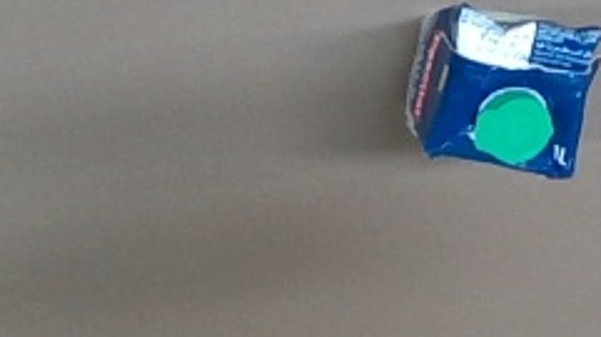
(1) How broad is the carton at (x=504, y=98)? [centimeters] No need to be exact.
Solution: Something like 6 cm.
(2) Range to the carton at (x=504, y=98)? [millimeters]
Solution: Maybe 416 mm.
